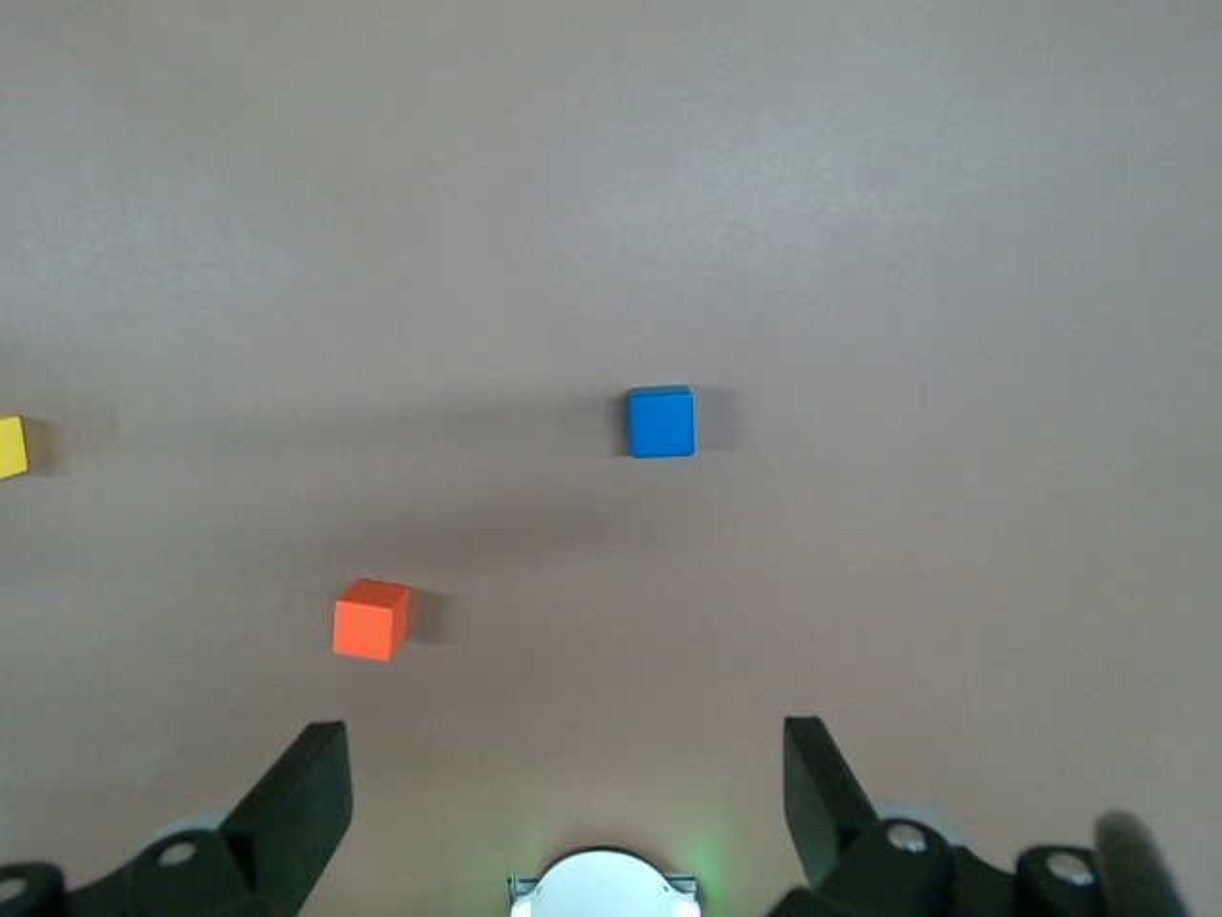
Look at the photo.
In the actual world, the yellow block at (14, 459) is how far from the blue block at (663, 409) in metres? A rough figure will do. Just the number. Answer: 0.57
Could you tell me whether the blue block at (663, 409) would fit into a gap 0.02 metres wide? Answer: No
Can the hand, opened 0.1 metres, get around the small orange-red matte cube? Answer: Yes
